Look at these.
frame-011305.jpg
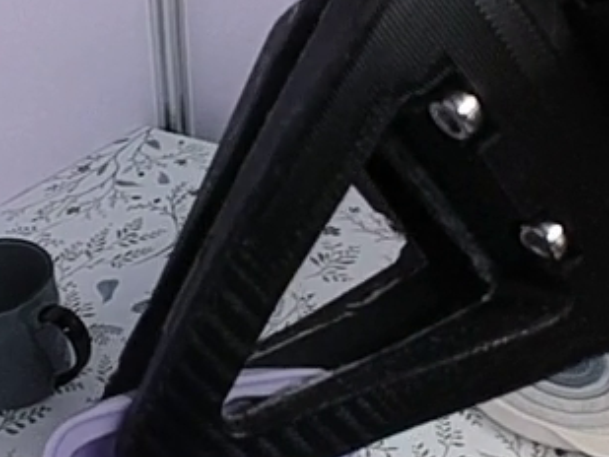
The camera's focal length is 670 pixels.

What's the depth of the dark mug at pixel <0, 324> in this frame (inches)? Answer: Judging by eye, the dark mug at pixel <0, 324> is 14.5 in from the camera.
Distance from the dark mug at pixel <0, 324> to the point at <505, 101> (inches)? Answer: The direct distance between the point at <505, 101> and the dark mug at pixel <0, 324> works out to 14.3 in.
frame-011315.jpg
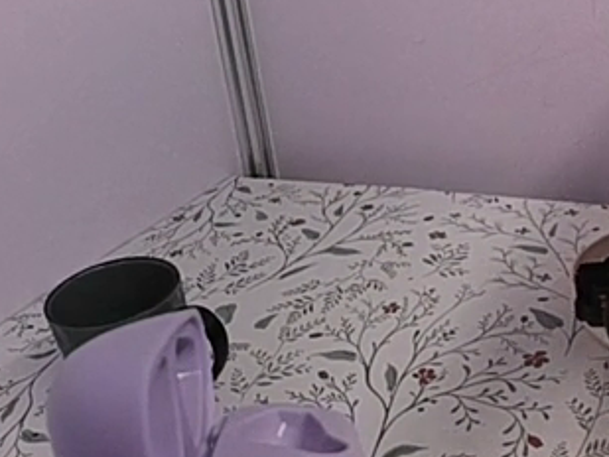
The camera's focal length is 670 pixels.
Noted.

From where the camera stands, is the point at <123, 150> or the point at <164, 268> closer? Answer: Of the point at <123, 150> and the point at <164, 268>, the lower depth value goes to the point at <164, 268>.
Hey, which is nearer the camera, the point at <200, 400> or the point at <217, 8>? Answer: In the depth comparison of the point at <200, 400> and the point at <217, 8>, the closer one is the point at <200, 400>.
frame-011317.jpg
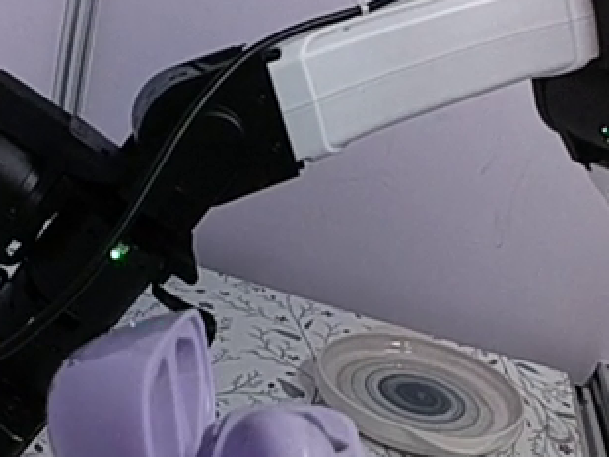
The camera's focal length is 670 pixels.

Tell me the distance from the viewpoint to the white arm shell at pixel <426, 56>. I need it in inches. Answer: The white arm shell at pixel <426, 56> sits 12.0 in from the camera.
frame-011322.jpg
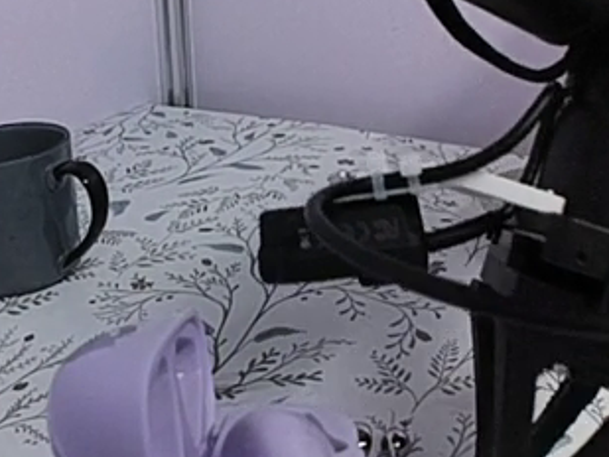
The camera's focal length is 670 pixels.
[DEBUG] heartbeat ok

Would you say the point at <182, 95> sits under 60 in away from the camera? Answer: Yes
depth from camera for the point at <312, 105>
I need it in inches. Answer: The point at <312, 105> lies at roughly 30.3 in from the camera.
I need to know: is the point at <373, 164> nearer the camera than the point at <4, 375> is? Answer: No
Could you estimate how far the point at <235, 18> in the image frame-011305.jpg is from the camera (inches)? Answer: The camera is separated from the point at <235, 18> in the image frame-011305.jpg by 29.5 in.
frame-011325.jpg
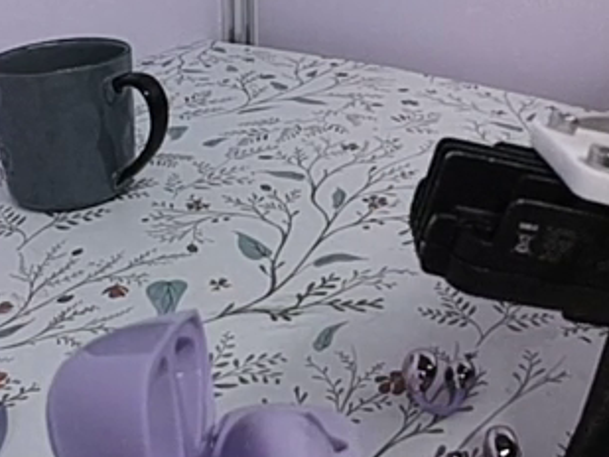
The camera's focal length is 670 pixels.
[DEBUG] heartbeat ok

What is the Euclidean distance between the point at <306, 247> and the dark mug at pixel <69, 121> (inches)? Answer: The Euclidean distance from the point at <306, 247> to the dark mug at pixel <69, 121> measures 5.8 in.
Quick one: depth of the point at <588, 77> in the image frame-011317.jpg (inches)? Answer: The point at <588, 77> in the image frame-011317.jpg appears at a camera distance of 13.7 in.
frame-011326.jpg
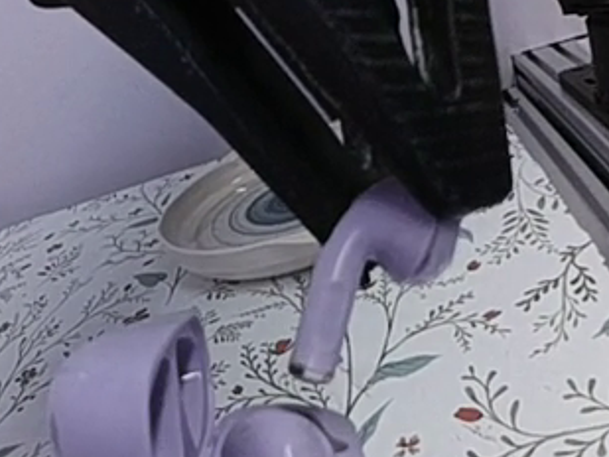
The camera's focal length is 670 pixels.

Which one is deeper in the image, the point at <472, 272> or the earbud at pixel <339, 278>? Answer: Of the two, the earbud at pixel <339, 278> and the point at <472, 272>, the farther is the point at <472, 272>.
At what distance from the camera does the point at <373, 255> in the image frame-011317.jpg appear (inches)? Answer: The camera sees the point at <373, 255> in the image frame-011317.jpg at a depth of 31.0 in.
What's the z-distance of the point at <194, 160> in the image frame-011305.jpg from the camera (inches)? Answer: Seen from the camera, the point at <194, 160> in the image frame-011305.jpg lies at a depth of 29.0 in.
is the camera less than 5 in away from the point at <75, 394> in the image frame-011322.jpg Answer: Yes
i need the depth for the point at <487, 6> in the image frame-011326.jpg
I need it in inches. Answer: The z-distance from the camera to the point at <487, 6> in the image frame-011326.jpg is 3.7 in.
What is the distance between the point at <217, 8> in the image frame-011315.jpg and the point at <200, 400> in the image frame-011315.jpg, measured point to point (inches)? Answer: The distance from the point at <217, 8> in the image frame-011315.jpg to the point at <200, 400> in the image frame-011315.jpg is 30.1 in.
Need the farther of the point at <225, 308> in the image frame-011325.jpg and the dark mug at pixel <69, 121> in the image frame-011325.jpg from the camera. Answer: Between the point at <225, 308> in the image frame-011325.jpg and the dark mug at pixel <69, 121> in the image frame-011325.jpg, the object deeper in the scene is the dark mug at pixel <69, 121> in the image frame-011325.jpg.
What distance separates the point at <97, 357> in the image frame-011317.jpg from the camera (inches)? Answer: From where the picture was taken, the point at <97, 357> in the image frame-011317.jpg is about 2.8 in away.
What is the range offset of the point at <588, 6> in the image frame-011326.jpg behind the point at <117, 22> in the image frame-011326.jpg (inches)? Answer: Relative to the point at <117, 22> in the image frame-011326.jpg, the point at <588, 6> in the image frame-011326.jpg is further back by 10.8 in.
